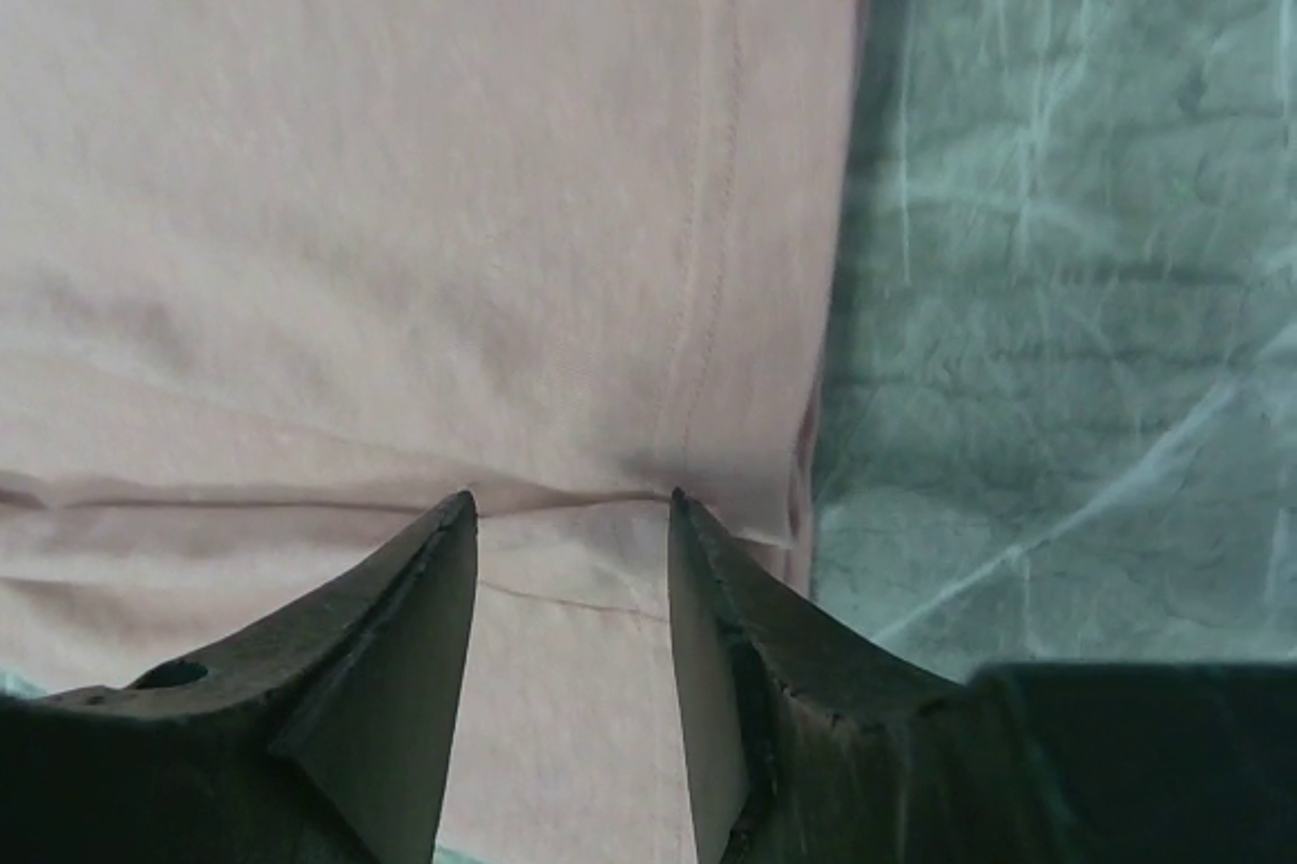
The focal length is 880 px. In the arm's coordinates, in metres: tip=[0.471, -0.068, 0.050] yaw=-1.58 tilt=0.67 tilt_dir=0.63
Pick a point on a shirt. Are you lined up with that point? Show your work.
Shirt: pixel (315, 213)
Spot straight below the gripper: (638, 454)
Error right in the picture ≈ -0.079 m
Error up in the picture ≈ 0.042 m
Picture right, in the arm's axes = (cos(yaw), sin(yaw)) = (cos(-1.58), sin(-1.58)) = (-0.009, -1.000)
Picture up, in the arm's axes = (-sin(yaw), cos(yaw)) = (1.000, -0.009)
Move = error right × picture right + error up × picture up = -0.079 × (-0.009, -1.000) + 0.042 × (1.000, -0.009) = (0.043, 0.079) m
New position = tip + move = (0.471, -0.068) + (0.043, 0.079) = (0.514, 0.011) m
Length of the move = √(0.043² + 0.079²) = 0.090 m
Lined up (within 0.02 m)? 0.090 ≥ 0.02, so no
